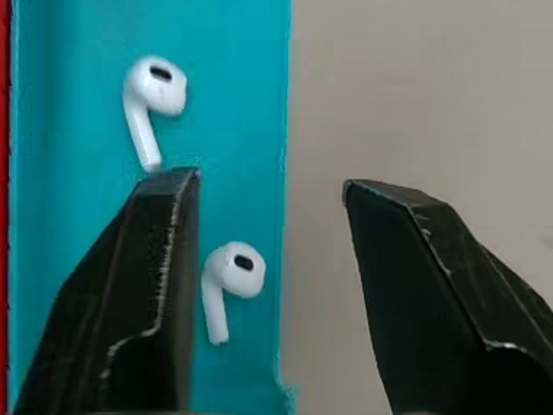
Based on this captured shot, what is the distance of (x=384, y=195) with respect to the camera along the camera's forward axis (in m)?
0.09

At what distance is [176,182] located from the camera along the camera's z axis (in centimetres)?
8.4

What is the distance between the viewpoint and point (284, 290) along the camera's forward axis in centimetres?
18.7

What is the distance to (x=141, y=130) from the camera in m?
0.17

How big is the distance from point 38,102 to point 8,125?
1.1 centimetres

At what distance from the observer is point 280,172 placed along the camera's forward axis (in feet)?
0.62

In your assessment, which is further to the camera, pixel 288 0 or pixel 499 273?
pixel 288 0

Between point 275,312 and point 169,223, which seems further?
point 275,312

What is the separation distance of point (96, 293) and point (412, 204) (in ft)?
0.14

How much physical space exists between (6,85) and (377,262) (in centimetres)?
12.1

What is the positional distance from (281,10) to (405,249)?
127 millimetres

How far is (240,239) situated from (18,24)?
9.2cm

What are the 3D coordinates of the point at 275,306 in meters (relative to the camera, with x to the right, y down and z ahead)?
(0.000, 0.031, 0.187)

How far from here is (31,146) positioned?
156mm

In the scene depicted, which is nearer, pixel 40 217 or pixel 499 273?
pixel 499 273

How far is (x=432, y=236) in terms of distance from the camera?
0.07 m

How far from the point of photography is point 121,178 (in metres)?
0.18

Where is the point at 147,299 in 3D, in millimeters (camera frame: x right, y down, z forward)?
(-14, 10, 62)

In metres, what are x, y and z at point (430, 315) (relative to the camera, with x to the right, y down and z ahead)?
(0.018, 0.013, 0.072)

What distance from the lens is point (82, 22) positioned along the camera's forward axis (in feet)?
0.56
